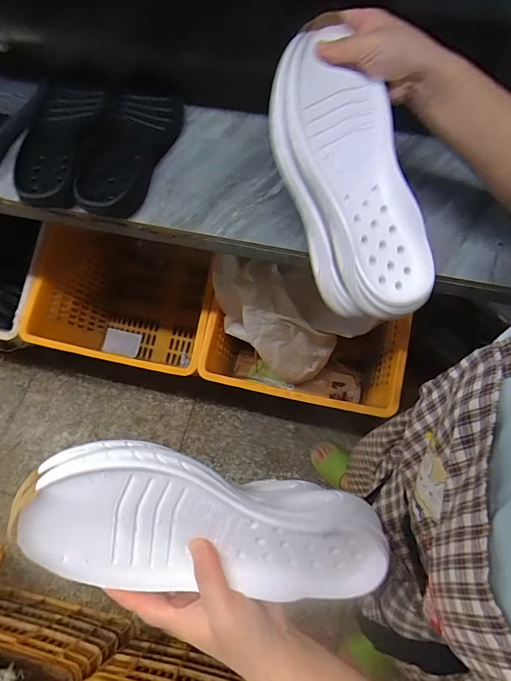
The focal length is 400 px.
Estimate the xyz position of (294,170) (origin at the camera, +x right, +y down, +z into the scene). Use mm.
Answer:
(40, -171, 399)

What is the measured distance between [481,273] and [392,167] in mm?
198

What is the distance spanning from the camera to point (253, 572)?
32.4 cm

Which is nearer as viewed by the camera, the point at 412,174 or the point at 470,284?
the point at 470,284

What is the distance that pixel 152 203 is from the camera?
1.854 feet

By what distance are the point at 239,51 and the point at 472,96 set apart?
0.861 m

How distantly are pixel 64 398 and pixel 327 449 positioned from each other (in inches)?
37.32

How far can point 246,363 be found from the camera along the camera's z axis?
1.259m

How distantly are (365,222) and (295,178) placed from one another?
0.084 metres

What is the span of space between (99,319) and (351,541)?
1.192 meters

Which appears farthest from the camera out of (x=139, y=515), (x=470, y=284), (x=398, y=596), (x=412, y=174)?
(x=412, y=174)

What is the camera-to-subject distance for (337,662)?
12.21 inches

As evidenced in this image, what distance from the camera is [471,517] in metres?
0.241

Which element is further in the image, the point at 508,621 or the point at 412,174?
the point at 412,174

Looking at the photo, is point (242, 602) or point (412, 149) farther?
point (412, 149)

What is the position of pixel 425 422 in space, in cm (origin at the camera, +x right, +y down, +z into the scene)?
(15.5, 7.5, 36.2)

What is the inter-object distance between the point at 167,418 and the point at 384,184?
3.818 ft

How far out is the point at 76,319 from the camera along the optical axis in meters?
1.218

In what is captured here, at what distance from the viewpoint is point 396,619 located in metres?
0.441

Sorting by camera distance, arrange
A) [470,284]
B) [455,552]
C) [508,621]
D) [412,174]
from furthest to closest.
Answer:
[412,174]
[470,284]
[455,552]
[508,621]

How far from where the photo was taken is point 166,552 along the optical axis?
1.000 feet

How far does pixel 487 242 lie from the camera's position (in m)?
0.523

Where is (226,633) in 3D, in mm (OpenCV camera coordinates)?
(-21, 214, 291)
